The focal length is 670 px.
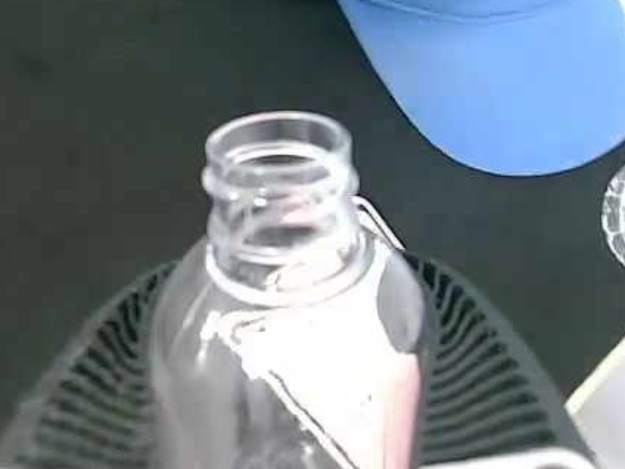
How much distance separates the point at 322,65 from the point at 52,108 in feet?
0.346

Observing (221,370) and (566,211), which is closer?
(221,370)

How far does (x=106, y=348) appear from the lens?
10.5cm

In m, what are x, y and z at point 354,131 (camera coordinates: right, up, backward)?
(0.018, 0.043, -0.277)

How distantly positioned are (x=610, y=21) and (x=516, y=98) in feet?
0.194

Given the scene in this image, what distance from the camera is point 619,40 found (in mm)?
288

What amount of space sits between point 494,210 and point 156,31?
16.0cm

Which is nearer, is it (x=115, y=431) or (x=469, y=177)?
(x=115, y=431)

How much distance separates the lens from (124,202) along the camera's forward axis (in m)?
0.253

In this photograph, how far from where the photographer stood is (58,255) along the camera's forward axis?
24.6 centimetres

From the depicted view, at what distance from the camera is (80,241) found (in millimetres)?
248

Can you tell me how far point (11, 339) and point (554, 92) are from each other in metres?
0.232

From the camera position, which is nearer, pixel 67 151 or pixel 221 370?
pixel 221 370

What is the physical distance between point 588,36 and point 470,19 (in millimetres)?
62

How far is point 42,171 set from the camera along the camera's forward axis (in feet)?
0.807

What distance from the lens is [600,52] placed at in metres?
0.282

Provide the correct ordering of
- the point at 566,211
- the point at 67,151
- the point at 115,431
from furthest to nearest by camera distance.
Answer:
the point at 566,211 → the point at 67,151 → the point at 115,431

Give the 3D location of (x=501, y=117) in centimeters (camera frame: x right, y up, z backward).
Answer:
(8.0, 5.0, -27.8)

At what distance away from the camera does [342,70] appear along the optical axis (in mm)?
277

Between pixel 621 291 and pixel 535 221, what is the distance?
54 millimetres

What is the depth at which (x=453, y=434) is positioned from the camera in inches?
3.58

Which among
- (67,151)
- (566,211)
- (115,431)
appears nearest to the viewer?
(115,431)

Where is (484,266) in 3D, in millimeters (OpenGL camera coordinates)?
(75, -14, -290)
